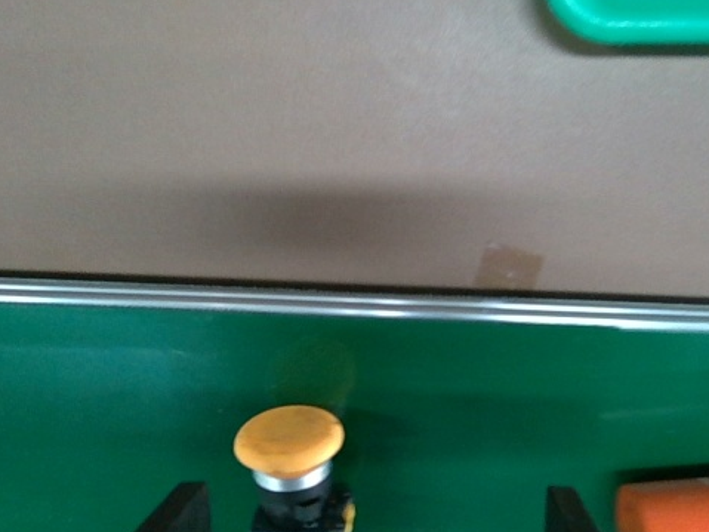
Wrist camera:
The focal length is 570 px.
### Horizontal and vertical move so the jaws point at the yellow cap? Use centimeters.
Left by 3.7 cm, up by 0.0 cm.

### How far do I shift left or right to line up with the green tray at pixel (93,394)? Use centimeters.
Left by 11.8 cm.

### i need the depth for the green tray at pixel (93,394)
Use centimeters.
22.4 cm.

